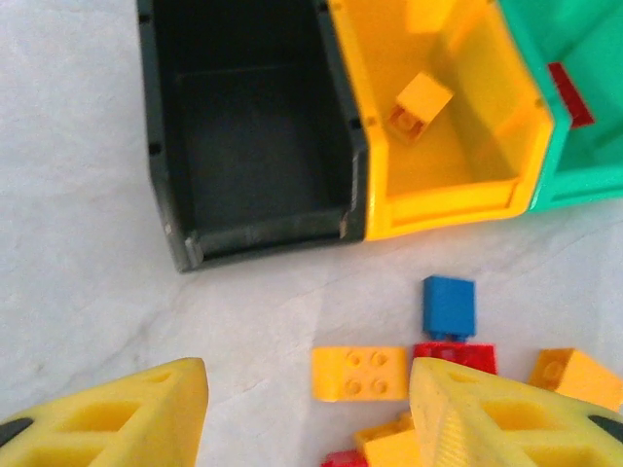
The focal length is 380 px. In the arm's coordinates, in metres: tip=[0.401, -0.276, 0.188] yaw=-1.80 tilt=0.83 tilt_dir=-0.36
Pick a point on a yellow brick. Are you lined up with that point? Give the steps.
Yellow brick: at (360, 372)
Where the gripper would land, going straight down: (271, 381)
Offset right in the image ≈ 0.053 m
Offset up in the image ≈ 0.004 m
Image right, in the arm's axes = (cos(yaw), sin(yaw)) = (cos(-1.80), sin(-1.80)) = (-0.227, -0.974)
Image up, in the arm's axes = (-sin(yaw), cos(yaw)) = (0.974, -0.227)
Move = offset right × image right + offset up × image up = 0.053 × (-0.227, -0.974) + 0.004 × (0.974, -0.227) = (-0.008, -0.053) m
New position = tip + move = (0.401, -0.276) + (-0.008, -0.053) = (0.393, -0.329) m
Length of the move = √((-0.008)² + (-0.053)²) = 0.054 m
Lined up (within 0.02 m)? 0.054 ≥ 0.02, so no
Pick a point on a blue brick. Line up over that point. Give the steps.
Blue brick: at (449, 305)
Where the gripper would land, going straight down: (271, 381)
Offset right in the image ≈ 0.118 m
Offset up in the image ≈ 0.046 m
Image right, in the arm's axes = (cos(yaw), sin(yaw)) = (cos(-1.80), sin(-1.80)) = (-0.227, -0.974)
Image up, in the arm's axes = (-sin(yaw), cos(yaw)) = (0.974, -0.227)
Move = offset right × image right + offset up × image up = 0.118 × (-0.227, -0.974) + 0.046 × (0.974, -0.227) = (0.018, -0.125) m
New position = tip + move = (0.401, -0.276) + (0.018, -0.125) = (0.419, -0.401) m
Length of the move = √(0.018² + (-0.125)²) = 0.126 m
Lined up already (within 0.02 m)? 0.126 ≥ 0.02, so no
